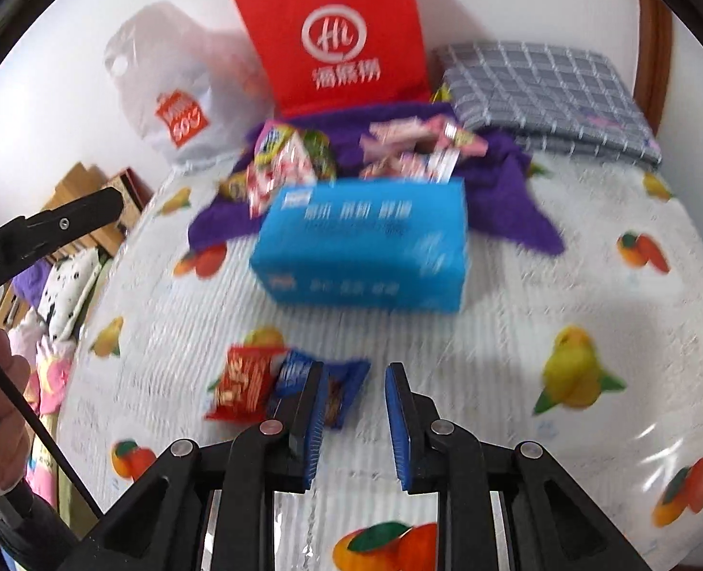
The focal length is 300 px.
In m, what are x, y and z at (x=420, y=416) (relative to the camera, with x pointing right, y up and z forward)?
(0.021, -0.039, 0.081)

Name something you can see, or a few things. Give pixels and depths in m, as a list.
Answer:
- dark blue snack wrapper (339, 384): 0.189 m
- bright blue rectangular tissue box (365, 243): 0.189 m
- purple towel (504, 195): 0.216 m

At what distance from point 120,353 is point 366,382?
29.5 centimetres

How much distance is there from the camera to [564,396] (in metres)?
0.153

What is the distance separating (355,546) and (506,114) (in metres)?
0.427

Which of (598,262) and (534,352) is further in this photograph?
(598,262)

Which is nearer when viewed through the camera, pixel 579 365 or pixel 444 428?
pixel 444 428

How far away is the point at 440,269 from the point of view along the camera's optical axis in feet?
0.566

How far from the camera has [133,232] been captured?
1.350ft

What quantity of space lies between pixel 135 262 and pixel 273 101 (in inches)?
13.25

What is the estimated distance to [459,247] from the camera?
17.4 cm

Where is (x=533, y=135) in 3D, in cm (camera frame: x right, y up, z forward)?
(21.7, 18.3, 27.3)

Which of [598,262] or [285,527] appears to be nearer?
[285,527]

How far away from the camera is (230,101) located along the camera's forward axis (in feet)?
1.180

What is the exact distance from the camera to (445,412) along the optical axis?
0.565 feet

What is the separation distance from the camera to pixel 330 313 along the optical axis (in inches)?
9.25

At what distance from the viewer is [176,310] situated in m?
0.280

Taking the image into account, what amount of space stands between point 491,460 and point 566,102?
0.459m
